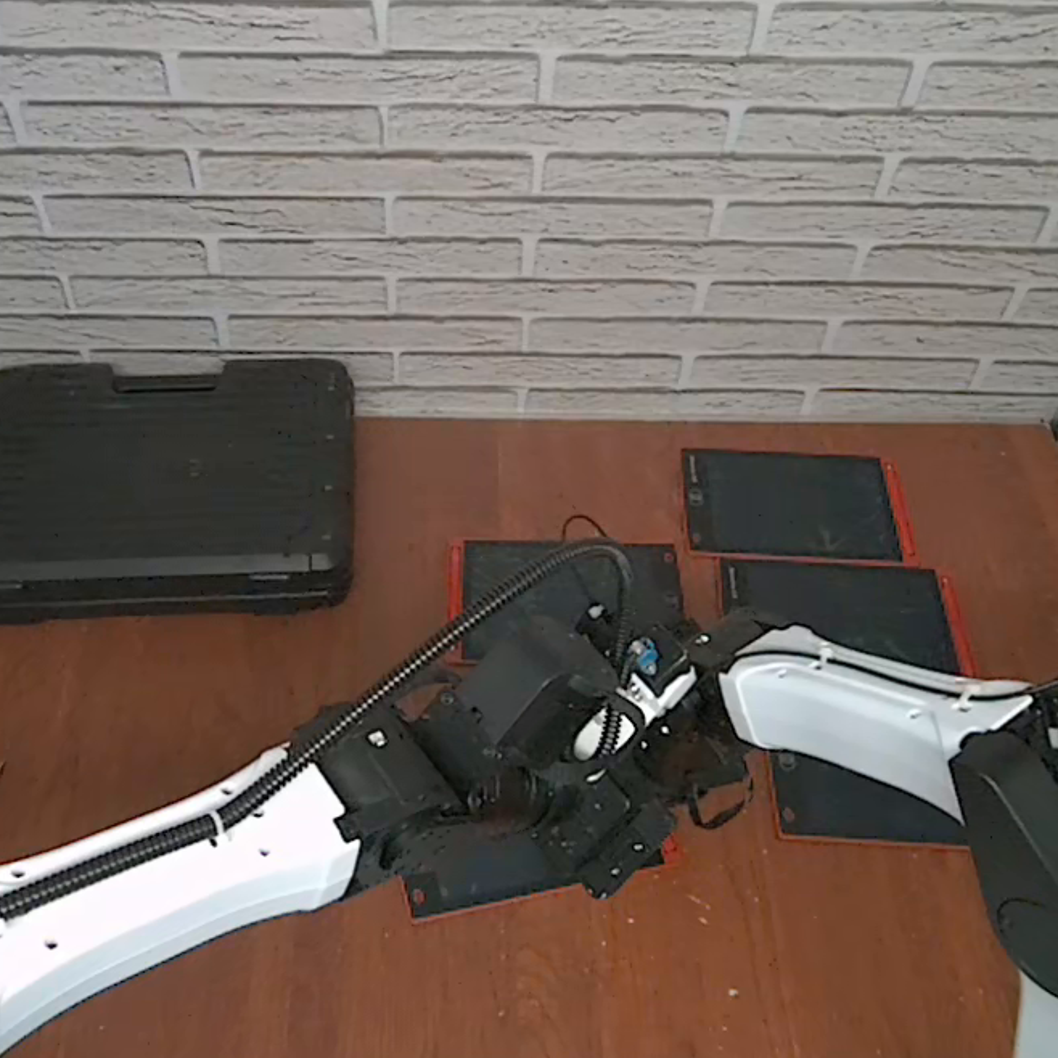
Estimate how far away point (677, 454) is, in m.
1.204
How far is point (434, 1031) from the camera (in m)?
0.850
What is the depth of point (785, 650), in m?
0.679
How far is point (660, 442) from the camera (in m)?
1.227
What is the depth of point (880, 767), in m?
0.606
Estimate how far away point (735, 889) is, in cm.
91.6
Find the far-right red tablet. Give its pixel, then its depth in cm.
(796, 504), 116.1 cm
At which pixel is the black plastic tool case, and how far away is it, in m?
(74, 489), 1.069 m
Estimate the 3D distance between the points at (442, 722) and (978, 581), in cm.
72.5
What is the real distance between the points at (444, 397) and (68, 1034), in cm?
70.8
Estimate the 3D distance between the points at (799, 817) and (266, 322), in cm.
68.6
